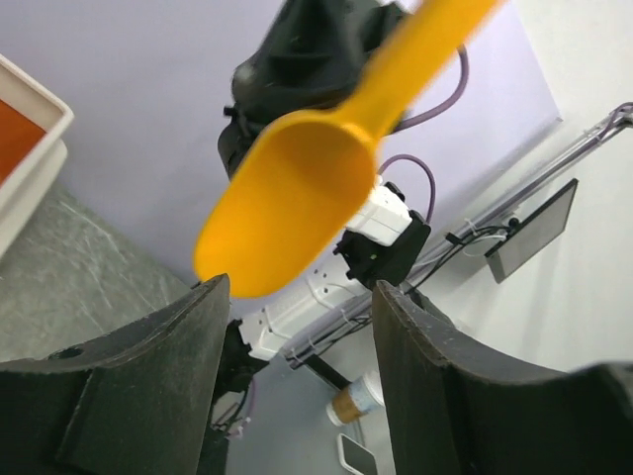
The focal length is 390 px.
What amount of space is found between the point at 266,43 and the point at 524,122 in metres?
0.782

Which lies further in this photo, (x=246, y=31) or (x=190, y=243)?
(x=190, y=243)

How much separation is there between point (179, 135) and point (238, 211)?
2.025 ft

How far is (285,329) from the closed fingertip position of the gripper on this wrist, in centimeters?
44.1

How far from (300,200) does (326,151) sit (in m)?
0.029

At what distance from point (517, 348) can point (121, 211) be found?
114.8 cm

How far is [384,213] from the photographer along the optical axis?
45.1cm

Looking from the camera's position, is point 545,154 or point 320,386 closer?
point 545,154

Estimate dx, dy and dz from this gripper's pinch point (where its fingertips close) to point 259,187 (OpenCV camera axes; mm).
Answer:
(-20, -42, 33)

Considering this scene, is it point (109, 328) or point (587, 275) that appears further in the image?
point (587, 275)

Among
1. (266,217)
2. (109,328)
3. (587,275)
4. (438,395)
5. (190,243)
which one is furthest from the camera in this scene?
(587,275)

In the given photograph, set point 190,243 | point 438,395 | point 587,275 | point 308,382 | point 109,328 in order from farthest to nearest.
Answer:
point 587,275
point 308,382
point 190,243
point 109,328
point 438,395

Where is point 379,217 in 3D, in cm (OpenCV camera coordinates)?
(7.5, -2.7, 45.3)

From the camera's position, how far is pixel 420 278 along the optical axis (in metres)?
0.821

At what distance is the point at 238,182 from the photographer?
0.593 feet

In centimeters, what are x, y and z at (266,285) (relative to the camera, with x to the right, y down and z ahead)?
(-2.7, 2.5, 21.6)

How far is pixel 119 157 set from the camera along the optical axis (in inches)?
29.10

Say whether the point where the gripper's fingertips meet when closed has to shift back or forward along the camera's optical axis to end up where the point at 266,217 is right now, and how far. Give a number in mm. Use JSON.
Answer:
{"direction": "forward", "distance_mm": 43}

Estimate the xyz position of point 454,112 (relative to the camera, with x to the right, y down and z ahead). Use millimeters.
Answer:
(287, -263, 793)

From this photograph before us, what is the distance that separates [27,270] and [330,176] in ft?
1.795

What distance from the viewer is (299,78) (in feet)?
0.616

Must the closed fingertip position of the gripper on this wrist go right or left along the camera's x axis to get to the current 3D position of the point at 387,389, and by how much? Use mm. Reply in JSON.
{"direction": "right", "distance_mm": 28}

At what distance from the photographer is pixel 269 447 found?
69.4cm

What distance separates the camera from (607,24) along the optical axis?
75.6 cm

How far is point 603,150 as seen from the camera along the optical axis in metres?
0.879

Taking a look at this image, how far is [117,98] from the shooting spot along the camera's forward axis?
27.34 inches

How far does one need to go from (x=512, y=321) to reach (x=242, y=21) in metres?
1.035
